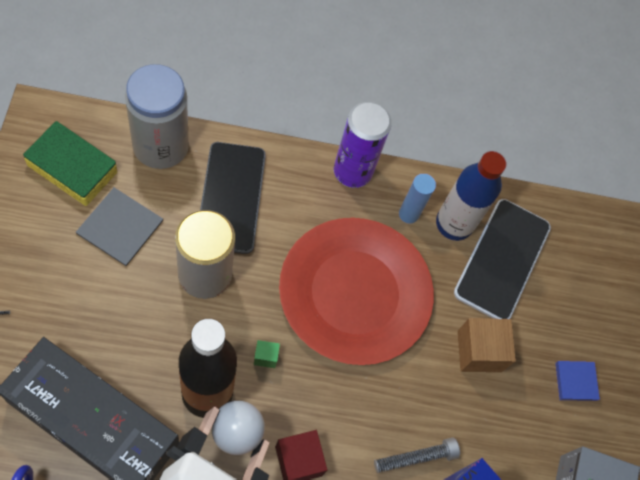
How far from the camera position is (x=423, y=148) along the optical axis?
2.271 metres

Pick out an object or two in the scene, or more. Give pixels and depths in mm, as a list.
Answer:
- jar (157,116): 1003 mm
- phone (502,260): 1120 mm

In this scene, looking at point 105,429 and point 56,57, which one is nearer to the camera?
point 105,429

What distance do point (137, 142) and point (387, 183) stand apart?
1.080ft

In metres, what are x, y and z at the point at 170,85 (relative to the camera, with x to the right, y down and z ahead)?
(-0.174, -0.180, 1.011)

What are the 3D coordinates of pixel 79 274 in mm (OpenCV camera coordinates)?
(-292, 42, 1052)

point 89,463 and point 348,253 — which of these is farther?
point 348,253

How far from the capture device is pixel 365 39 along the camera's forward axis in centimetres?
238.7

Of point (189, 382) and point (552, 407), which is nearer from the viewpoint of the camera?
point (189, 382)

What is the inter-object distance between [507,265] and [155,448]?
0.498 metres

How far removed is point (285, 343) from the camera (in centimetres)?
104.9

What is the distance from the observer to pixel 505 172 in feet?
7.458

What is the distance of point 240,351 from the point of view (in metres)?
1.039

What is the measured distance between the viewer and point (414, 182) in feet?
3.473

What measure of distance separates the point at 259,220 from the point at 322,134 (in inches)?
46.09

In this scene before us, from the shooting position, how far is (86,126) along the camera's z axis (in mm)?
1132

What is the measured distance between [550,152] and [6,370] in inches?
66.35

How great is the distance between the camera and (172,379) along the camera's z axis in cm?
101.5
